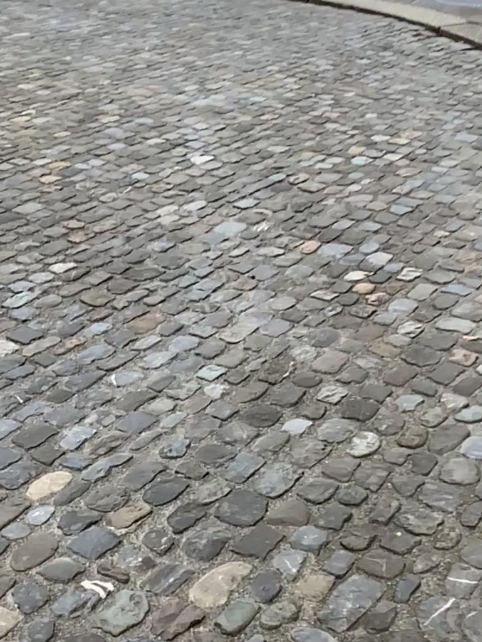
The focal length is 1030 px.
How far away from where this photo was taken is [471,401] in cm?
295

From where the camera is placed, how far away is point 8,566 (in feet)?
7.27

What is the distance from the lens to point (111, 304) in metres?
3.43

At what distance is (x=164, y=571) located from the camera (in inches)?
87.8

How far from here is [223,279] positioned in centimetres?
365

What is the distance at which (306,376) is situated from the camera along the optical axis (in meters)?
3.04

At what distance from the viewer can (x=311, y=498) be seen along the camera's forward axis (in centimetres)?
249

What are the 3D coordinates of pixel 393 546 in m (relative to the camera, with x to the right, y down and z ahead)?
(0.35, 0.51, 2.34)

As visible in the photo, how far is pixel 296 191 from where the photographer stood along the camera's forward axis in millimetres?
4509

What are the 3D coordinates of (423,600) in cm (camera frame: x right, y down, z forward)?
(39, 59, 218)

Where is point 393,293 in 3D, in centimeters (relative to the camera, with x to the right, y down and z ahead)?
(52, -9, 359)

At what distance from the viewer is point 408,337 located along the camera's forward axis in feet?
10.8
